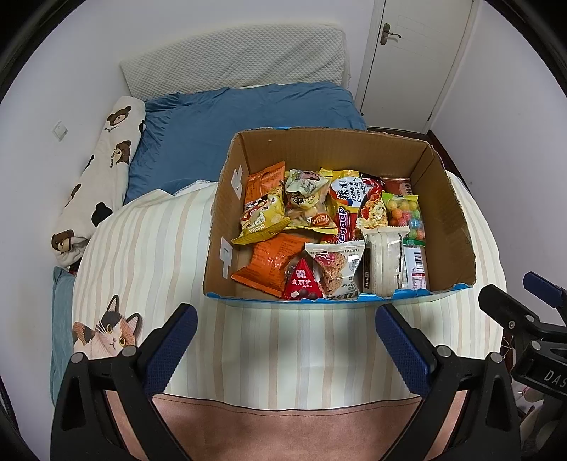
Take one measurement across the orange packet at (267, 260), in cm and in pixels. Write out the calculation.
Real size ≈ 8.8 cm
Endpoints: (254, 288), (282, 233)
Size in pixels = √((282 - 254)² + (288 - 233)²) = 62 px
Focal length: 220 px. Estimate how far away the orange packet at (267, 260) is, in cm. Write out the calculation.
Depth = focal length · real size / size in pixels = 220 · 8.8 / 62 = 31.2 cm
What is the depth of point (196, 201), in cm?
37.0
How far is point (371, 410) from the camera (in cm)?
24.2
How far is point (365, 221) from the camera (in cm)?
31.3
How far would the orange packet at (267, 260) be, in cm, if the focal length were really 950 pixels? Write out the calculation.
Depth = focal length · real size / size in pixels = 950 · 8.8 / 62 = 134.8 cm
